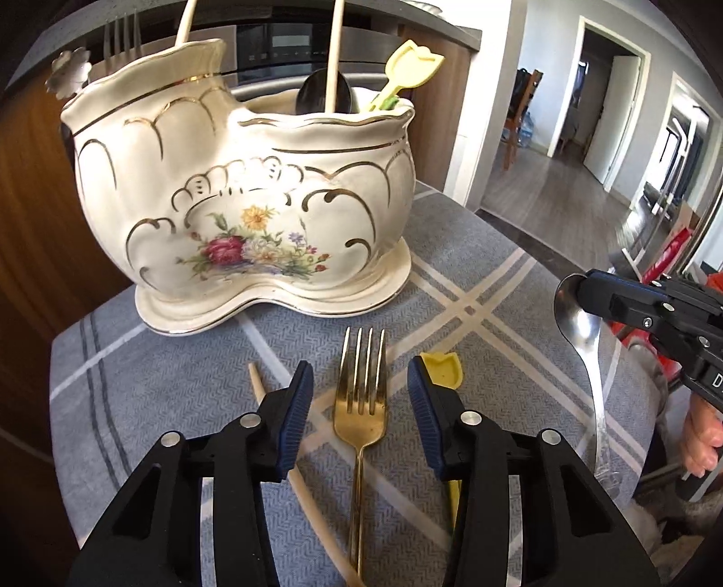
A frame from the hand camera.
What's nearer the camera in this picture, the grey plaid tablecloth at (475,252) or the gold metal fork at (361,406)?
The gold metal fork.

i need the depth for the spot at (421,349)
15.9 cm.

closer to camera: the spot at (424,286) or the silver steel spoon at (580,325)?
The silver steel spoon at (580,325).

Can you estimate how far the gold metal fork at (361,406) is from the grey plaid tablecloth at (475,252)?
16.1 cm.

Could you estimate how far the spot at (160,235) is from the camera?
8.7 cm.

